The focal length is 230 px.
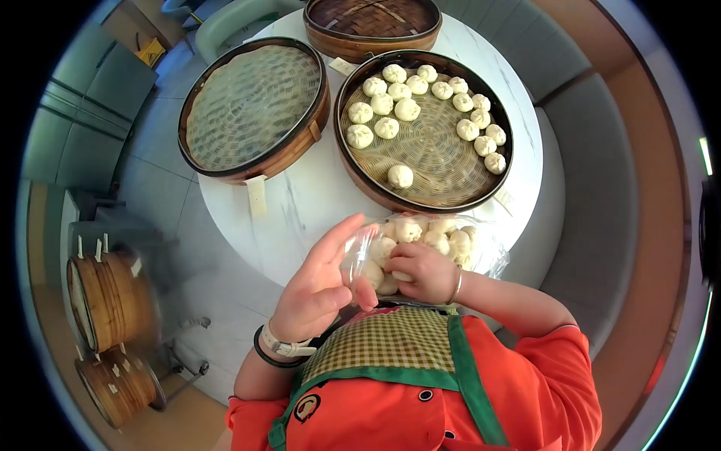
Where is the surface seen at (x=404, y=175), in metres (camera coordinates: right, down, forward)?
(0.069, -0.108, 0.420)

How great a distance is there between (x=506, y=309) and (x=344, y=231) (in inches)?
10.32

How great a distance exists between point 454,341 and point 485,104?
0.52m

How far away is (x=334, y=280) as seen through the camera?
0.23m

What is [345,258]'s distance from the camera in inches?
9.19

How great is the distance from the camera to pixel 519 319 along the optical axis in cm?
26.9

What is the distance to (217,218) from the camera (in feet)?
1.68

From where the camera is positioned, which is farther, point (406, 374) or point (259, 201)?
point (259, 201)

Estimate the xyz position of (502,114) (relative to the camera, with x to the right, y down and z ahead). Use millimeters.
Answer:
(329, -289, 434)

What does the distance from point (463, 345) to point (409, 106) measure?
1.473 feet

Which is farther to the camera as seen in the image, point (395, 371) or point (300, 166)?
point (300, 166)

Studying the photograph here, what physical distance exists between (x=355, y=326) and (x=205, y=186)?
54.2 centimetres

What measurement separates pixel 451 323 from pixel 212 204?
0.60 metres

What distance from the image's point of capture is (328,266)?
0.22m

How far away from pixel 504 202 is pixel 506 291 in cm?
27.0

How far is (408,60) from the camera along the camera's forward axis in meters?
0.45

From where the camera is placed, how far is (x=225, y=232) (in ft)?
1.69

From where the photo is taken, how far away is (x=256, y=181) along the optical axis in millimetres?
455

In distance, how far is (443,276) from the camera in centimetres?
30.6

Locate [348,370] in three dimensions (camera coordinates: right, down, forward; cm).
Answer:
(-1.7, 12.4, 18.2)
